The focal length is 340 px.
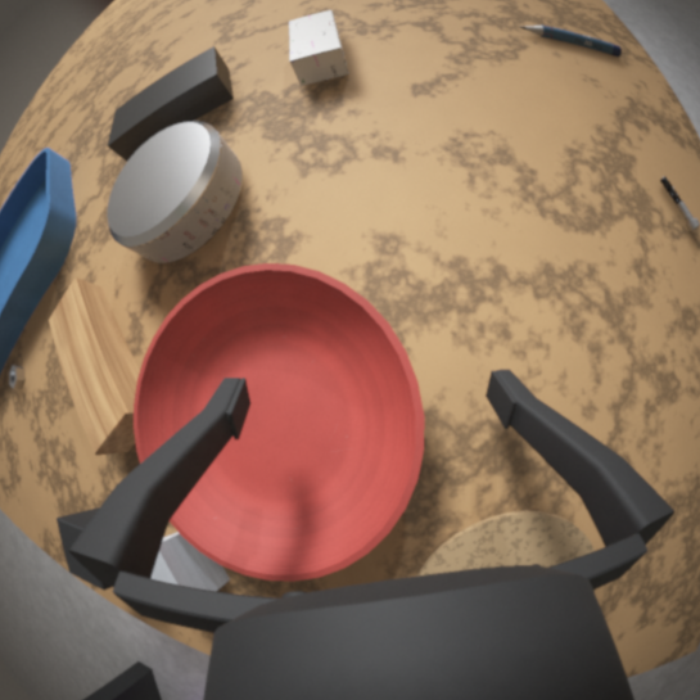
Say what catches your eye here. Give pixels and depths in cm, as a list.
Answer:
- can [175, 193]: 14.2 cm
- box [316, 49]: 15.5 cm
- pen [573, 40]: 14.1 cm
- nut [17, 376]: 19.6 cm
- bowl [302, 424]: 14.4 cm
- bolt [680, 204]: 11.5 cm

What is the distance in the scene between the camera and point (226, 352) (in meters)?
0.155

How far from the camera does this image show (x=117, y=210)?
15.1 cm

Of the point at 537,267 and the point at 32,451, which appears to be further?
the point at 32,451

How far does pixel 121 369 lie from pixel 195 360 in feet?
0.164

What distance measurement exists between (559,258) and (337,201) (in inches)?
4.44

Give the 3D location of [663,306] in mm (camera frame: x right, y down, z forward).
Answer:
(159, -22, 119)

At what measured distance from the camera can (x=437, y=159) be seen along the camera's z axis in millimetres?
153

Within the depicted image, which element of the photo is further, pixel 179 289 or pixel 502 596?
pixel 179 289

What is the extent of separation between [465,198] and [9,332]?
0.381m

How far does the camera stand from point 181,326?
0.478ft

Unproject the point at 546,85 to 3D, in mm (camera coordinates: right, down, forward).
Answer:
(128, -171, 147)

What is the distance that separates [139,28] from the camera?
0.956ft

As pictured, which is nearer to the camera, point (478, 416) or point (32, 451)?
point (478, 416)

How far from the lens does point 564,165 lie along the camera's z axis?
0.456 ft

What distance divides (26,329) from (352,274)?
0.307 meters

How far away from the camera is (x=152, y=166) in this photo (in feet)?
0.494

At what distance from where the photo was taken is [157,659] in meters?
0.877
